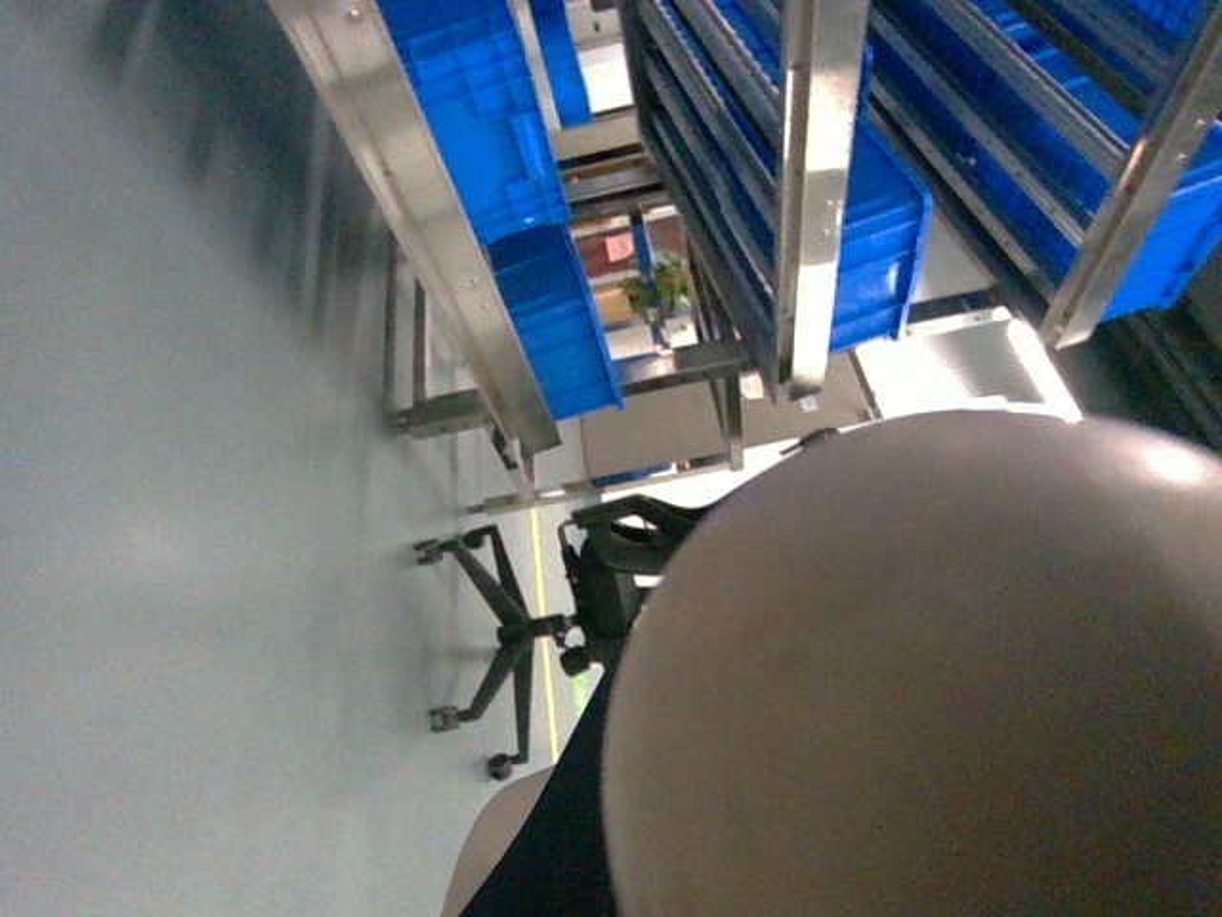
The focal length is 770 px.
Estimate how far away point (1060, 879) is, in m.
0.073
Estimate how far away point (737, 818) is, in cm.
8.6
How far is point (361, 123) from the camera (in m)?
0.966
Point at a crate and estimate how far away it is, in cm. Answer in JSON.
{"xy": [575, 367], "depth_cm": 148.5}
